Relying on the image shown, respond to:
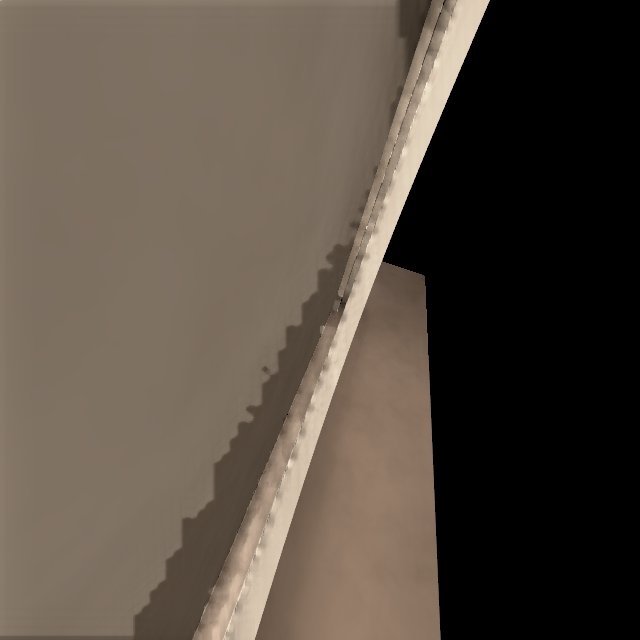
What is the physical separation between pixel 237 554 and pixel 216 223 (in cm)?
130.7

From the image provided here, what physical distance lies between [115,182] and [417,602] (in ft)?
5.075

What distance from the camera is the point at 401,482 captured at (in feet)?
4.311

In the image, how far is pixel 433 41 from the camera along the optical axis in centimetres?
121.6

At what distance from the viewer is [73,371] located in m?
0.109

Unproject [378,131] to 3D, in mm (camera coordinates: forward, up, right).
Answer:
(884, 650, 202)

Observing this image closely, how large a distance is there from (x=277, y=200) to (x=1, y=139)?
204mm

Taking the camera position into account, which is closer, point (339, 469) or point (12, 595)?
point (12, 595)

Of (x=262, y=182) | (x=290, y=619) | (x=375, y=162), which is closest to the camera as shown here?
(x=262, y=182)

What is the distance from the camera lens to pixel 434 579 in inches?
42.05

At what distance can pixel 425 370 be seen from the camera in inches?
75.29

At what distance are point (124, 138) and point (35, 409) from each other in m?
0.109

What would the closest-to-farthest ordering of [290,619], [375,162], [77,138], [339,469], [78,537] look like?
[77,138] < [78,537] < [290,619] < [375,162] < [339,469]

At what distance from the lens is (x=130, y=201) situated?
0.350 ft

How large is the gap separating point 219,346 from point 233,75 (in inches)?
7.66

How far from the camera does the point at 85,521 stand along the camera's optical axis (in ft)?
0.488

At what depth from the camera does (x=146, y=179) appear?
0.361 feet

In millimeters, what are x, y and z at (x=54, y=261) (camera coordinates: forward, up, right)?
(88, 20, -91)

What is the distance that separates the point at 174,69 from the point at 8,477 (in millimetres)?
174

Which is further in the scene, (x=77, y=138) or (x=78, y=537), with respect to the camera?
(x=78, y=537)

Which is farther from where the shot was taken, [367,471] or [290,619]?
[367,471]

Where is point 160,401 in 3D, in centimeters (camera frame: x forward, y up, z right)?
(18.0, -5.7, -11.2)

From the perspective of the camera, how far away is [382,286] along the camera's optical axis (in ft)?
8.641
